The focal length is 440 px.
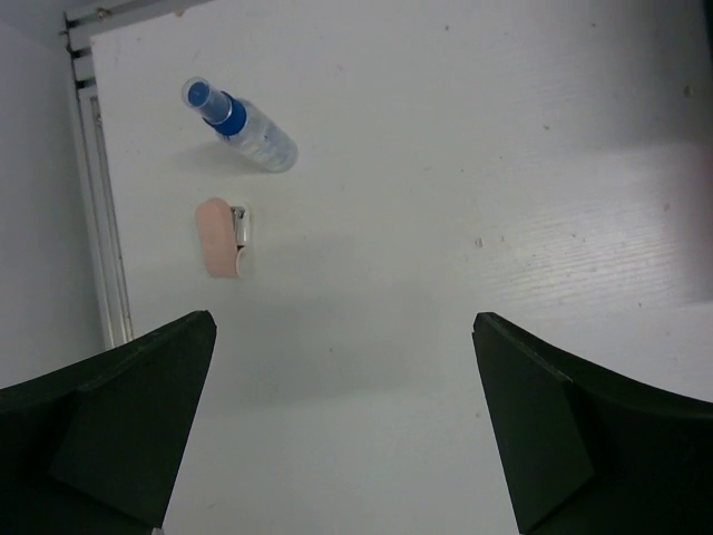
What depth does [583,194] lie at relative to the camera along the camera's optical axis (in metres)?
0.315

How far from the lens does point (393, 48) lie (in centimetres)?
33.9

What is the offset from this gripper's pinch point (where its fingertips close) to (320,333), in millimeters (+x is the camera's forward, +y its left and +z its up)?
(202, 26, -32)

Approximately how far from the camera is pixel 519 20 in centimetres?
32.2

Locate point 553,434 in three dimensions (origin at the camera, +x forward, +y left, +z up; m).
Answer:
(0.090, -0.040, -0.033)

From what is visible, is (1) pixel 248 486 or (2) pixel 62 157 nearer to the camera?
(1) pixel 248 486

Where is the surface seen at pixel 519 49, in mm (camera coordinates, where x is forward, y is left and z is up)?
(322, -120, 167)

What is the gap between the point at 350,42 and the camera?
346 mm

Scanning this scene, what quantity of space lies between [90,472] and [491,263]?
0.955 feet

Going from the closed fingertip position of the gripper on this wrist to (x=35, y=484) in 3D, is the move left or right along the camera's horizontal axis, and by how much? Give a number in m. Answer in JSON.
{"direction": "left", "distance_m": 0.046}

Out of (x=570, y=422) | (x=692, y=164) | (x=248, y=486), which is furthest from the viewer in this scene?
(x=248, y=486)

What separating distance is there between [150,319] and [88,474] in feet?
1.070

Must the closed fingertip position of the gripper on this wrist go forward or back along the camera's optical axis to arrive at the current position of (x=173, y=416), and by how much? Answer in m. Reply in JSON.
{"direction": "back", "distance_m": 0.031}

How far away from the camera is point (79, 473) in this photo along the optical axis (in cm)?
7.9

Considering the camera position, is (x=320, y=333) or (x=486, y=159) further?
(x=320, y=333)

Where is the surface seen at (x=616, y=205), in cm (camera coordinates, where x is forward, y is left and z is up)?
(31.1, -18.5, 4.9)

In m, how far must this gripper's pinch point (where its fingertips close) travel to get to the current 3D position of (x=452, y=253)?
0.201

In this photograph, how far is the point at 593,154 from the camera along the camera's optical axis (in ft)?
1.029

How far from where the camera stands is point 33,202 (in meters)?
0.427

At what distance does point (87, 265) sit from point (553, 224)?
0.457 metres

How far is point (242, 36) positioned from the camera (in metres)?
0.362

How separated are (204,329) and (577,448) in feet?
0.367

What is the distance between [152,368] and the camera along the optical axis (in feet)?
0.350

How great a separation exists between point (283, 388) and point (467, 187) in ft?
0.712

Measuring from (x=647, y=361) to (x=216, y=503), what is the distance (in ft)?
1.184

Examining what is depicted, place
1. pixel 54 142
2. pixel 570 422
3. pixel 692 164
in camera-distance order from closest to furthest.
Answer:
pixel 570 422, pixel 692 164, pixel 54 142

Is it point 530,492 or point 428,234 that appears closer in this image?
point 530,492
